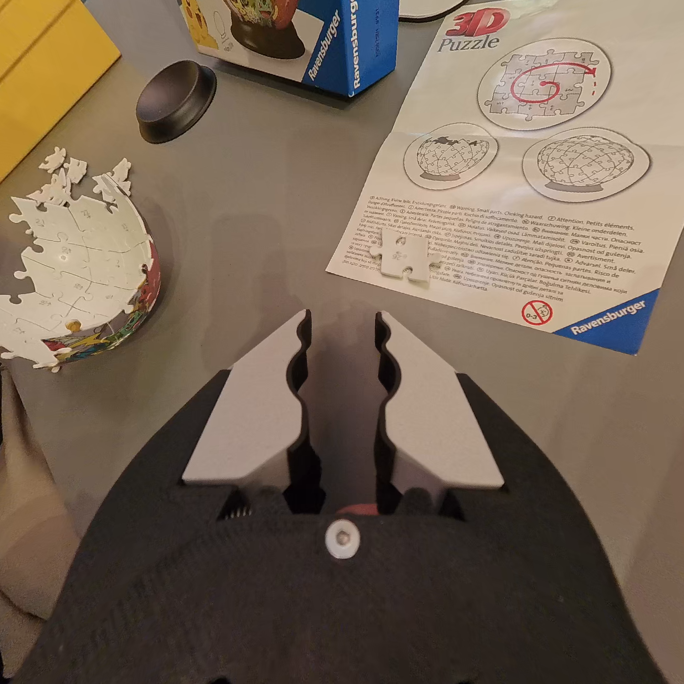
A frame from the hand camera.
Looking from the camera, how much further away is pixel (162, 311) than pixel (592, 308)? The depth offset of pixel (162, 311) relative to pixel (592, 308) is 8.3 centimetres.
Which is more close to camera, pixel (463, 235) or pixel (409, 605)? In the depth comparison of pixel (463, 235) and pixel (409, 605), the closer one is pixel (409, 605).
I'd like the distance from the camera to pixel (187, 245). In this image, the depth of pixel (187, 245) is roughly 21.9 centimetres.
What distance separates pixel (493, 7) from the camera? From the lens, pixel (493, 7) is about 18.8 centimetres away.
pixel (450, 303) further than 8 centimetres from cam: yes
